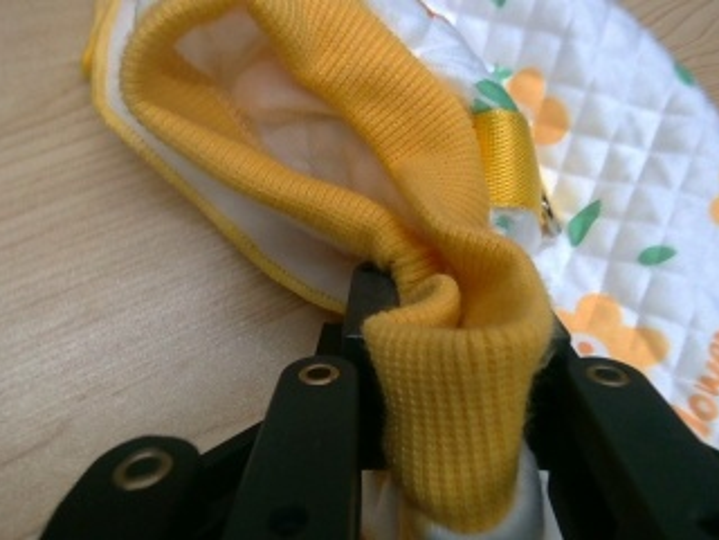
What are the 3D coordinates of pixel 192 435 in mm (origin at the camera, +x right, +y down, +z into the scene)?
(-37, 36, 109)

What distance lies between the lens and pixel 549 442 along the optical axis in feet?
0.249

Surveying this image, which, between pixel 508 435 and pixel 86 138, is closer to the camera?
pixel 508 435

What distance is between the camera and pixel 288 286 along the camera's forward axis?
10.6 cm

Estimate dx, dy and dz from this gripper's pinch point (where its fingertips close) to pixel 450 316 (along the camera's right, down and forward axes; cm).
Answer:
(-0.1, 0.0, -3.5)

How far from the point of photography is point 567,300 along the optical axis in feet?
0.383

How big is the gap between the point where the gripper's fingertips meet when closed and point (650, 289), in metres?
0.054

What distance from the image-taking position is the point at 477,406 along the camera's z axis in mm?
65

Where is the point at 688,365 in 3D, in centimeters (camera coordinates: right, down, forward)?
(6.2, 1.8, 8.8)

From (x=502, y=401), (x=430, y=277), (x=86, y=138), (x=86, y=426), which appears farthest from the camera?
(x=86, y=138)

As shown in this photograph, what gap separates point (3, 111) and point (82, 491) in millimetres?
121

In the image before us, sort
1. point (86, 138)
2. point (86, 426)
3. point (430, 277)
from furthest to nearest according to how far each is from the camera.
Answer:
point (86, 138) > point (86, 426) > point (430, 277)

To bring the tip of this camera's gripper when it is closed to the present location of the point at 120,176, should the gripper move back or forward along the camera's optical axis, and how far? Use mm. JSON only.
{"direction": "forward", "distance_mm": 19}

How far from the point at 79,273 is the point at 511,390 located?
0.104 metres

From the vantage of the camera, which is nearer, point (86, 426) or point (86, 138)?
point (86, 426)

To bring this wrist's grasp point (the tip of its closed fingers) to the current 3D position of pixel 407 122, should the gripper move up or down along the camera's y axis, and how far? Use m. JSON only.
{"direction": "up", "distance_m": 0.034}

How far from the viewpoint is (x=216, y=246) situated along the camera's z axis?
126mm

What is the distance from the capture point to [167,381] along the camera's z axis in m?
0.113

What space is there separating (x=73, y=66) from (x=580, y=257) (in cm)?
15.0

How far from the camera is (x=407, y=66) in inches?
3.35

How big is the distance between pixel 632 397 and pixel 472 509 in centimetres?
2.7

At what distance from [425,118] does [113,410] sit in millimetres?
90

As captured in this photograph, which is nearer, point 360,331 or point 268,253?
point 360,331

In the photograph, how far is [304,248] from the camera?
0.105 m

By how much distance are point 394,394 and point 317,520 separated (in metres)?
0.025

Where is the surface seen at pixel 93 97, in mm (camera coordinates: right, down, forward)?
(-73, -47, 137)

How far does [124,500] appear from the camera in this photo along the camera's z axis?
0.055 metres
